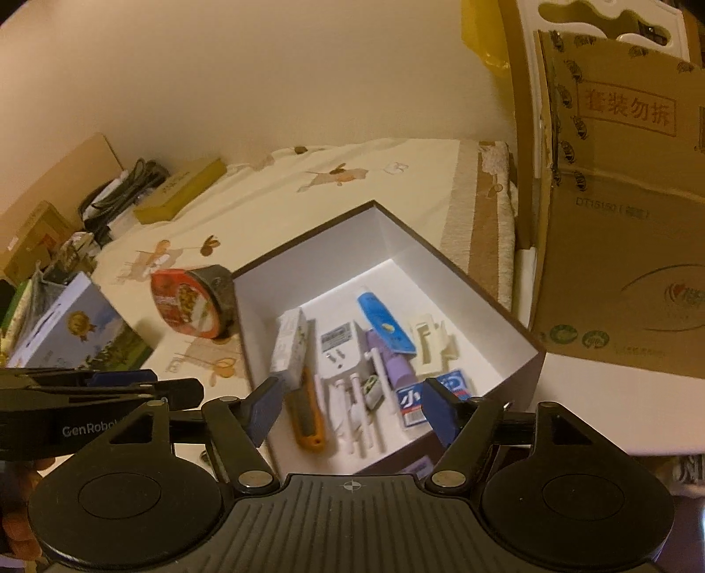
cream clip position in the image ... 430,346
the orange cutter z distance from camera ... 14 inches
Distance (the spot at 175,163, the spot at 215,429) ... 67 inches
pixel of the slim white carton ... 291,344
